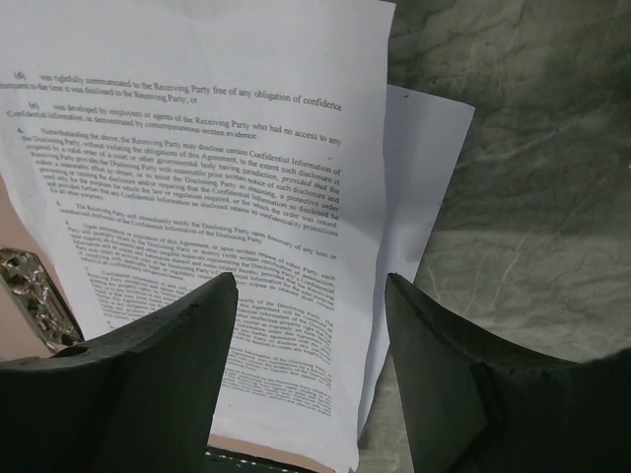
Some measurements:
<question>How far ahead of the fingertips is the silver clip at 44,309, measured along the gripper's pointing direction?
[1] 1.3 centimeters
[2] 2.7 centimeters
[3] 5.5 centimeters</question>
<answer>[3]</answer>
